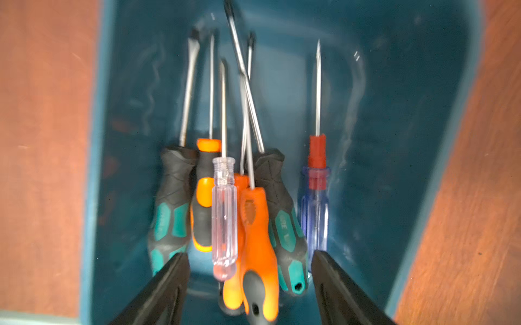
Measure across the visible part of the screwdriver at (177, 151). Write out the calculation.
Actual size ~ 2.3 cm
Endpoints: (162, 149), (197, 155)
Apparent size = sqrt((197 - 162)**2 + (155 - 149)**2) = 36 px
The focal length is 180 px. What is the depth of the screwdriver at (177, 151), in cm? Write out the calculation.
Depth = focal length * actual size / apparent size = 180 * 2.3 / 36 = 11.5 cm
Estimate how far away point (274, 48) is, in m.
0.136
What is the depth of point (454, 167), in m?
0.156
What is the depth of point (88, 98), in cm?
14.2
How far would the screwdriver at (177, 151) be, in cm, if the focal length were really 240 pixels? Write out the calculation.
Depth = focal length * actual size / apparent size = 240 * 2.3 / 36 = 15.3 cm
